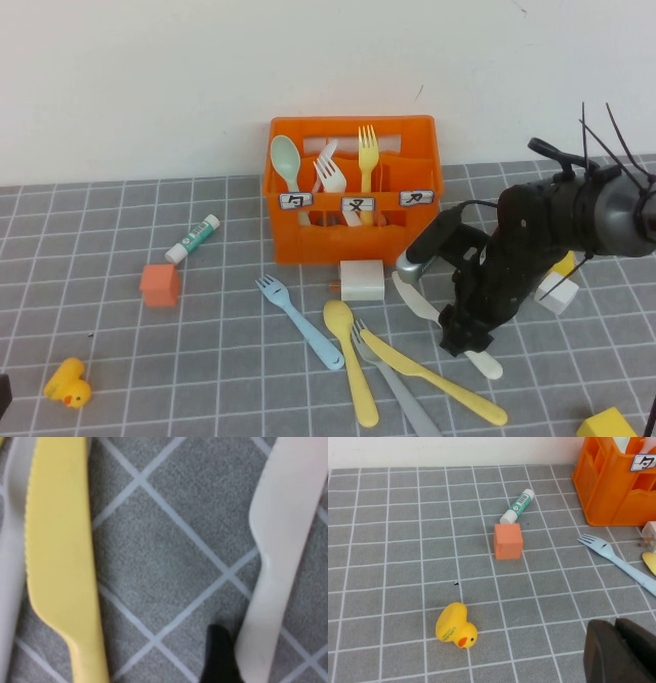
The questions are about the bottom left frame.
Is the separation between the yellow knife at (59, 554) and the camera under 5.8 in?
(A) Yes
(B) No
A
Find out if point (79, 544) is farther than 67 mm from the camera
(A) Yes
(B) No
A
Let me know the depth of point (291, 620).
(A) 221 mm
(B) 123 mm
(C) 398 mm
B
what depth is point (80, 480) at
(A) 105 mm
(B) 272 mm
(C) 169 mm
A
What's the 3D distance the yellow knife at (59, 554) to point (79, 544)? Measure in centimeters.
0.8 cm
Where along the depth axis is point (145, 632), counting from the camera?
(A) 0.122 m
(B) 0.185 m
A
